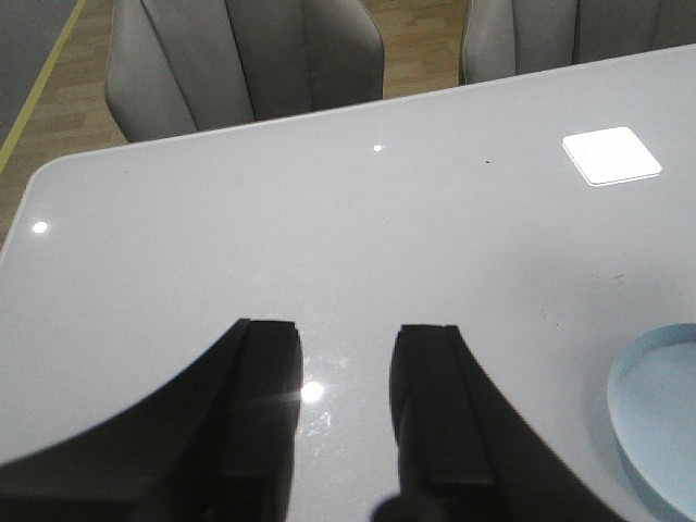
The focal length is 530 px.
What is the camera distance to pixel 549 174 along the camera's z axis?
0.665m

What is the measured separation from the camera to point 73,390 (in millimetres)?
524

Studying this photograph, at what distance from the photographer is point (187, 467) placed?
69 millimetres

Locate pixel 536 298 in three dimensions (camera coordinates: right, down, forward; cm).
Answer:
(19.0, 6.2, 54.2)

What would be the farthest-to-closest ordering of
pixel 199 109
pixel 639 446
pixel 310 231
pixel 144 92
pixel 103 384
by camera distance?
pixel 199 109
pixel 144 92
pixel 310 231
pixel 103 384
pixel 639 446

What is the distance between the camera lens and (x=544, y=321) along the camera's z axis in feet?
1.716

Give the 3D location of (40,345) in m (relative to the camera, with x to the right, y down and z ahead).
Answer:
(-0.324, 0.114, 0.565)

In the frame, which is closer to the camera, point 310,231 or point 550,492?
point 550,492

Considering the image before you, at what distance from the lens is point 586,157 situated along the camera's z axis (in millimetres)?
680

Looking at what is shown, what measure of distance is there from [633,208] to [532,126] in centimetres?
18.5

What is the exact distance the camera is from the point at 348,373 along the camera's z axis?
506 mm

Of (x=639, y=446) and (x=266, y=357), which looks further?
(x=639, y=446)

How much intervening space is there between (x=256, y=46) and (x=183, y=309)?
0.617 meters

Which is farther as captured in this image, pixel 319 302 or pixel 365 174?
pixel 365 174

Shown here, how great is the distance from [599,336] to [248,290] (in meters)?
0.358

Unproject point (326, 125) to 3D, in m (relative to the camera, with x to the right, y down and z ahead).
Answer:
(-0.033, -0.164, 0.786)

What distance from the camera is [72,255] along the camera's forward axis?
0.654 metres

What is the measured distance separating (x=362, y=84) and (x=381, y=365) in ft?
2.063

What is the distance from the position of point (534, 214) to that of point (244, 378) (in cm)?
57.8

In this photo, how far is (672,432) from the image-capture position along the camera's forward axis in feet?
1.434

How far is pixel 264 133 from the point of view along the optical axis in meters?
0.788

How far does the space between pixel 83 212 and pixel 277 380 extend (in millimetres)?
700

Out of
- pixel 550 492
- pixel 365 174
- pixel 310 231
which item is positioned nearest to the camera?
pixel 550 492
